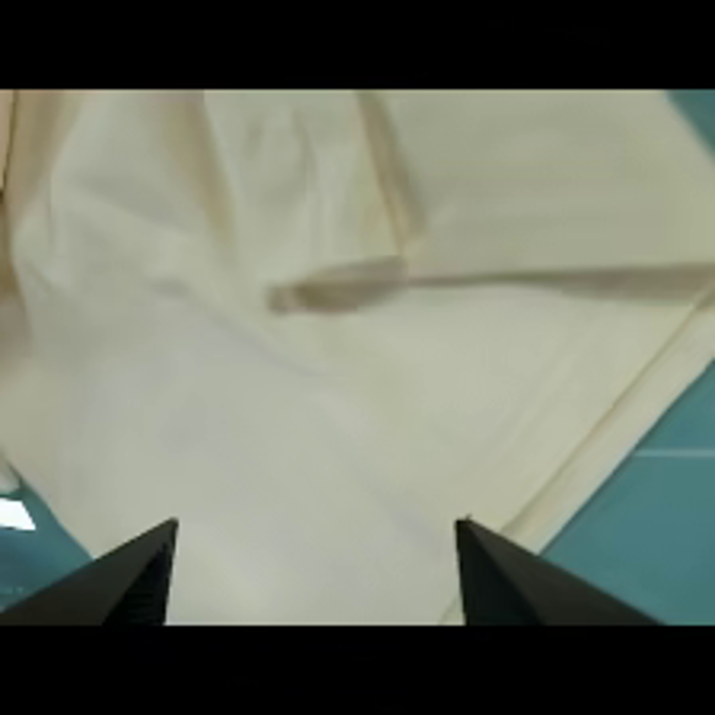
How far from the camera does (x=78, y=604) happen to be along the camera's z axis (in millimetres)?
139

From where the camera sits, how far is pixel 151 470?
1.203 feet

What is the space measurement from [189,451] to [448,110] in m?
0.195

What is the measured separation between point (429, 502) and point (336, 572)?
0.067m

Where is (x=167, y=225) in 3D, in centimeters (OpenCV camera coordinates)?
(-5.7, -6.9, 29.4)

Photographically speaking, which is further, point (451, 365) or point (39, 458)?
point (39, 458)

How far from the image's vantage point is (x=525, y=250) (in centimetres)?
21.6

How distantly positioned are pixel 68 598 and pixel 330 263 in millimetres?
155

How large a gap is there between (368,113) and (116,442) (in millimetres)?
218

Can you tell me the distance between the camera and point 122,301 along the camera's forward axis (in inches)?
12.94

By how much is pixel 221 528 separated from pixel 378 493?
0.326 feet

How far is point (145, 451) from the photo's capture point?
0.363 meters

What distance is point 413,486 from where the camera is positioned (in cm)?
27.4

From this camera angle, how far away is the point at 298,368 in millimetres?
285

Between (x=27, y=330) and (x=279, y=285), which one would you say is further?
(x=27, y=330)

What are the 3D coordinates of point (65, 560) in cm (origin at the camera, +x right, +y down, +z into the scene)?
(-15.3, 10.2, 45.7)

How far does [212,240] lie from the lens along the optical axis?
28.4 cm

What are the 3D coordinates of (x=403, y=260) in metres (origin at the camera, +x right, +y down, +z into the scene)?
(0.031, -0.045, 0.241)

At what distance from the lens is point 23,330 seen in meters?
0.383

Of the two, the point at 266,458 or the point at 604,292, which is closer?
the point at 604,292

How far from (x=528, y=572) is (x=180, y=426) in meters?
0.213
